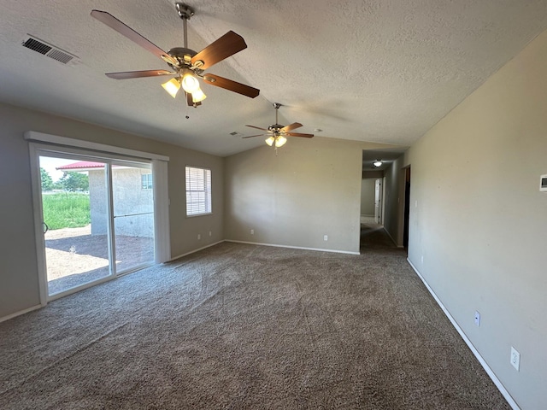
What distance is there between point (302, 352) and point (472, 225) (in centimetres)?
203

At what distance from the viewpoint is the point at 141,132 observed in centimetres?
405

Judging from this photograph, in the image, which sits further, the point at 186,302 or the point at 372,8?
the point at 186,302

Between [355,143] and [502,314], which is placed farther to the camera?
[355,143]

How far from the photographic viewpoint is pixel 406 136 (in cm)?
424

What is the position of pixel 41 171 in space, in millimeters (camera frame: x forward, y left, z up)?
(2957, 2980, 434)

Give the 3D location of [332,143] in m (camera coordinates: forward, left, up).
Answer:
(5.50, -1.40, 1.48)

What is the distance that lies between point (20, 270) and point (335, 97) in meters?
4.38

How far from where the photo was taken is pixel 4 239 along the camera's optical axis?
261 cm

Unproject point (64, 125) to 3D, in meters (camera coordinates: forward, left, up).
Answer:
(3.10, 2.81, 1.07)

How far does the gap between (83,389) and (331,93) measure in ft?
12.0

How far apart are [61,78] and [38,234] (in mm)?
1930

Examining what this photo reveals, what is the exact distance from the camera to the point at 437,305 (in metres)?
2.99

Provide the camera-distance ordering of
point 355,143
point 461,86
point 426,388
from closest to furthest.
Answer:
point 426,388 < point 461,86 < point 355,143

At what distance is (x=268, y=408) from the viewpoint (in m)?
1.58

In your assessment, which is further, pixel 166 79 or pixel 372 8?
pixel 166 79

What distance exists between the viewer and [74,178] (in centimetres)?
332

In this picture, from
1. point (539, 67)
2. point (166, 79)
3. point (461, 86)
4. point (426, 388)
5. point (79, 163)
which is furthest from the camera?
point (79, 163)

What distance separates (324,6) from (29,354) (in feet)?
12.2

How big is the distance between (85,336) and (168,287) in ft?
4.05

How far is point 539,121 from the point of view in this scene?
1427mm

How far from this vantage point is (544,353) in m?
1.35

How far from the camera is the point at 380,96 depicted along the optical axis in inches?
106
